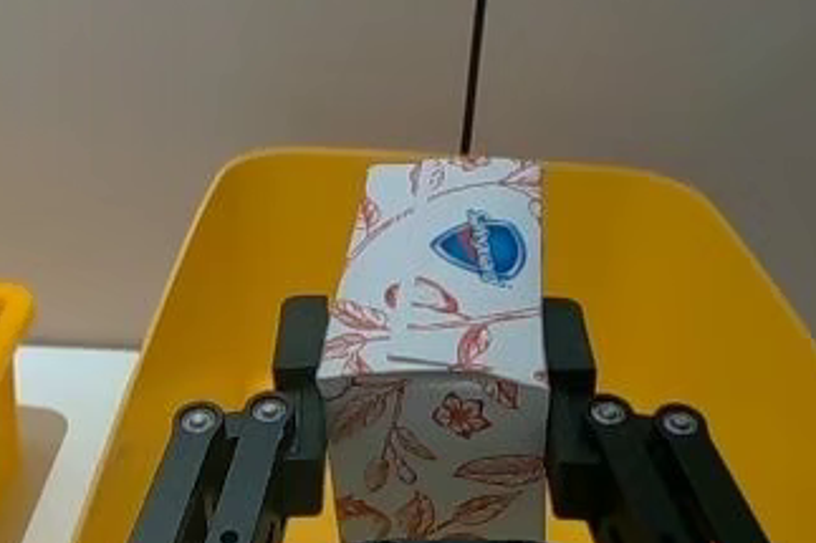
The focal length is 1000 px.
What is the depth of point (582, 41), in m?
0.427
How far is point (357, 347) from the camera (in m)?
0.153
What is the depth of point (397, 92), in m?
0.435
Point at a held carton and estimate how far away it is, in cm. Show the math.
Position in the image: (440, 329)
Opposite edges: (321, 352), (543, 347)
Apparent span = √((543 - 321)² + (352 - 347)²) = 222 px
Actual span ≈ 3.4 cm
Distance from the camera = focal length × actual span / apparent span = 1000 × 3.4 / 222 = 15.3 cm
